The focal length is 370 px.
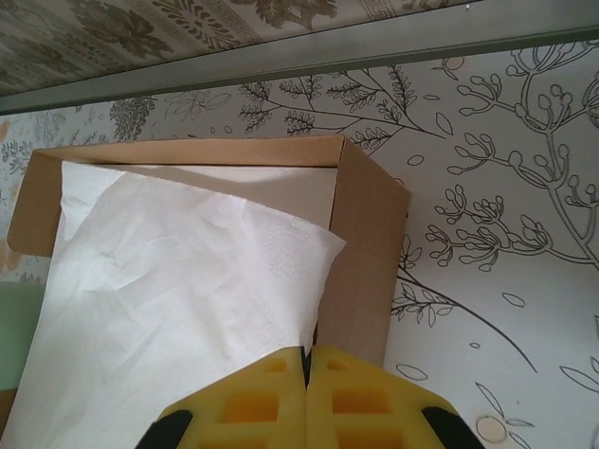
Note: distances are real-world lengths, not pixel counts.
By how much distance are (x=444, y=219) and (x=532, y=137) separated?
4.0 centimetres

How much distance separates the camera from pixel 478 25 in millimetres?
157

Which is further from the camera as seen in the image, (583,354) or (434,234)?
(434,234)

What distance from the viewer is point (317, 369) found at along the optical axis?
3.04 inches

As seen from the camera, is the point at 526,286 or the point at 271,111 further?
the point at 271,111

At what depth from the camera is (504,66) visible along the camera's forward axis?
0.136 metres

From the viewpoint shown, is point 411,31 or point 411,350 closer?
point 411,350

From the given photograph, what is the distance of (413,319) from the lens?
5.38 inches

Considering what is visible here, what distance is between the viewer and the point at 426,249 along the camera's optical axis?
0.139 meters

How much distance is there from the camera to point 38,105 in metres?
0.430

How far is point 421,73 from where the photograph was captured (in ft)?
0.503

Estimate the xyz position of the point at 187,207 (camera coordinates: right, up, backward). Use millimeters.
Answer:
(-48, 7, -158)

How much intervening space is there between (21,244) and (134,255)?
3.83 inches

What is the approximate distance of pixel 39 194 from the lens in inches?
8.48

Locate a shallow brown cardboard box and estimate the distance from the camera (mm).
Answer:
(365,244), 115 mm

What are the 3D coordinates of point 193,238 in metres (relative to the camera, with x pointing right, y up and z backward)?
(-0.043, -0.006, -0.151)

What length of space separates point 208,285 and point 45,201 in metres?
0.144

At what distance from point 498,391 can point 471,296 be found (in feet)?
0.102
